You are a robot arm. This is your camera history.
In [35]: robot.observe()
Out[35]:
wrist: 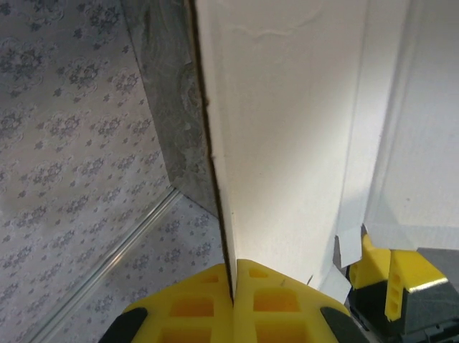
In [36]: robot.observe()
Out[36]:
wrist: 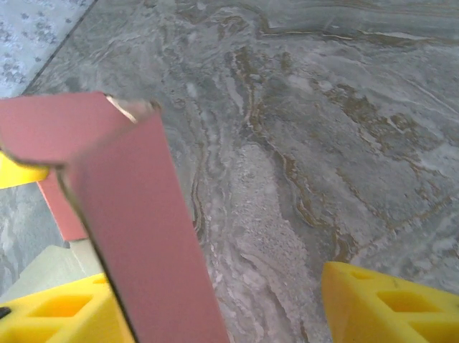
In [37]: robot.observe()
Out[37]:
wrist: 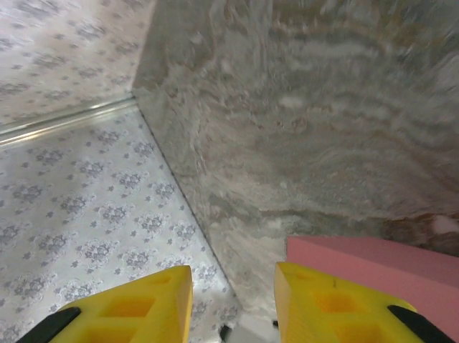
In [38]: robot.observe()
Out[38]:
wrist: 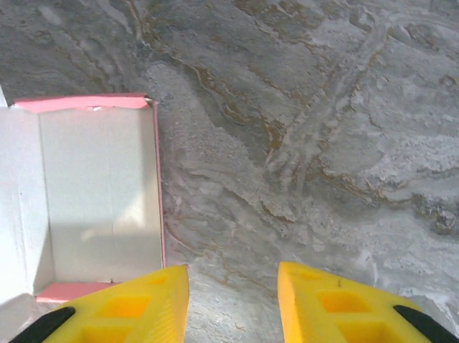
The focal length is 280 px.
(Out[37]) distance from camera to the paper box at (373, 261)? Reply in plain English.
The depth of the paper box at (373, 261) is 155 mm.

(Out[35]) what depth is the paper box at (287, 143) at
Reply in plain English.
Looking through the camera, the paper box at (287, 143) is about 127 mm away.

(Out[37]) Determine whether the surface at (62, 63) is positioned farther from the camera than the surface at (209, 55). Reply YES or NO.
YES.

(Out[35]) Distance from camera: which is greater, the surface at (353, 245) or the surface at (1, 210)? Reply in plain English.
Of the surface at (353, 245) and the surface at (1, 210), the more distant from the viewpoint is the surface at (1, 210).

